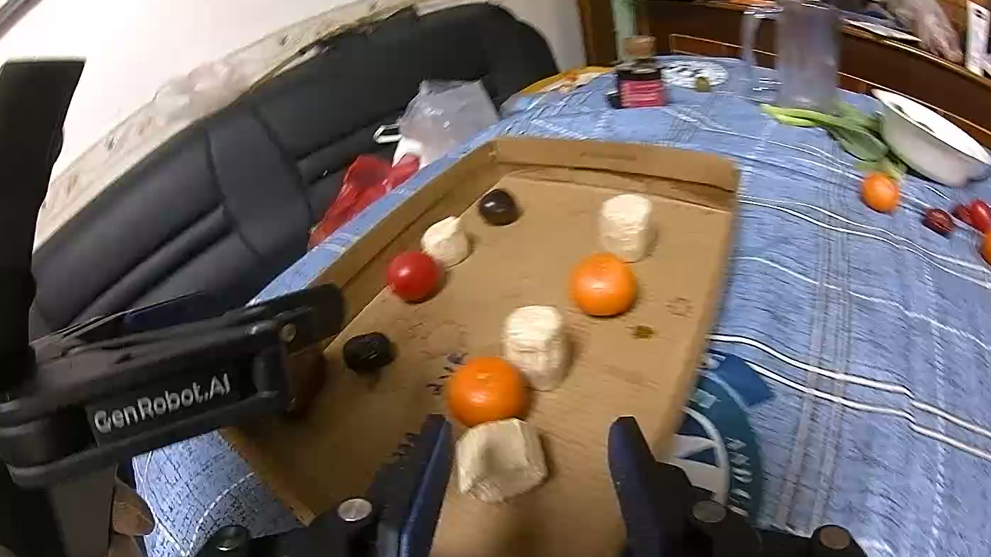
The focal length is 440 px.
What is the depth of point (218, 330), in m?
0.08
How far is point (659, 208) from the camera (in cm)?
29.5
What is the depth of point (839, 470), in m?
0.14
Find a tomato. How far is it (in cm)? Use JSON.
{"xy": [413, 273], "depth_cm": 24.6}
